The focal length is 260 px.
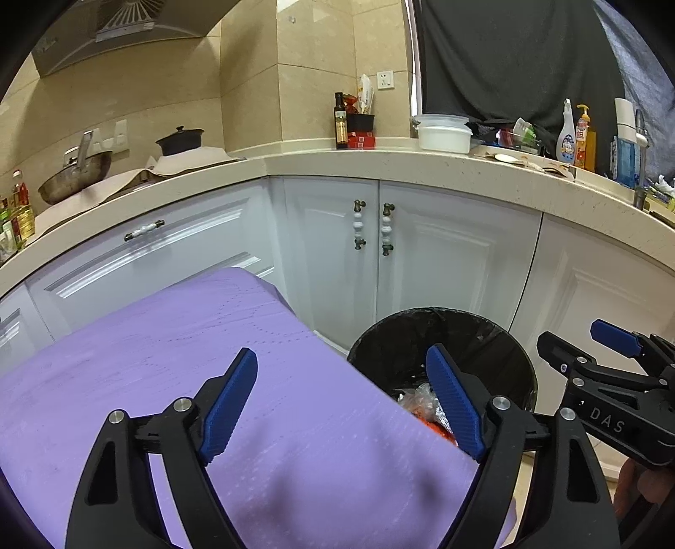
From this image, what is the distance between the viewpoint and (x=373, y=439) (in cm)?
16.7

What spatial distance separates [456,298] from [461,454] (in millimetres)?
404

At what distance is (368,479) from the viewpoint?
0.456ft

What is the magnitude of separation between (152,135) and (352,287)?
1.084 meters

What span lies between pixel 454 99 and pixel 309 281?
3.003ft

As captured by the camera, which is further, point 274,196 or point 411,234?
point 274,196

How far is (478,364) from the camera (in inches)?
14.92

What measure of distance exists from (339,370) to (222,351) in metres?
0.128

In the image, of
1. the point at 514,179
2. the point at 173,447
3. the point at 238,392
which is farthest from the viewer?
the point at 514,179

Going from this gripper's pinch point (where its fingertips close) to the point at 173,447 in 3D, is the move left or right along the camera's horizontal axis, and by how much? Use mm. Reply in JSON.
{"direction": "left", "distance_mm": 47}

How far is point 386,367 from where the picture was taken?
0.418 metres

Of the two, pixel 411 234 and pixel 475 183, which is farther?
pixel 411 234

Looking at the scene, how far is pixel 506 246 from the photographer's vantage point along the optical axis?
1.294 ft

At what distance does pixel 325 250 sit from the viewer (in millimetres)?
722

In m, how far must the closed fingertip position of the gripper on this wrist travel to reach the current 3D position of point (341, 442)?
0.089

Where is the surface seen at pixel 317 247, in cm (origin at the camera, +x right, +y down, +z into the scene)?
(-6.9, -10.7, 73.8)

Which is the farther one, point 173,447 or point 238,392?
point 238,392

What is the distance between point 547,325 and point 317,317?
721 millimetres

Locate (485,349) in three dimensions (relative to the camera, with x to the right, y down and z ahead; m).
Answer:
(0.237, 0.108, 0.372)

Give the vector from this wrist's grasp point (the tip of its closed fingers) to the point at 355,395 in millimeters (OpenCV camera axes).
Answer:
(12, 59, 75)

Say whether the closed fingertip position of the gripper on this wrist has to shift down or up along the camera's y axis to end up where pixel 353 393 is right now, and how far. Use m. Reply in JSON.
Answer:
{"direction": "down", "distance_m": 0.058}

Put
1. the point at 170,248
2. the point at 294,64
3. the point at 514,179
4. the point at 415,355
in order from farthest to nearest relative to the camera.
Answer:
1. the point at 294,64
2. the point at 170,248
3. the point at 415,355
4. the point at 514,179

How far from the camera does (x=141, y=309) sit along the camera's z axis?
323 mm

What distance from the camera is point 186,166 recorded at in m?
0.588

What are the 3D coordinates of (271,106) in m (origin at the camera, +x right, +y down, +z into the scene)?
(-0.255, -0.644, 0.750)

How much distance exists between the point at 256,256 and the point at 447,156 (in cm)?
65.2

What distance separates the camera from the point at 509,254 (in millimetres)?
396
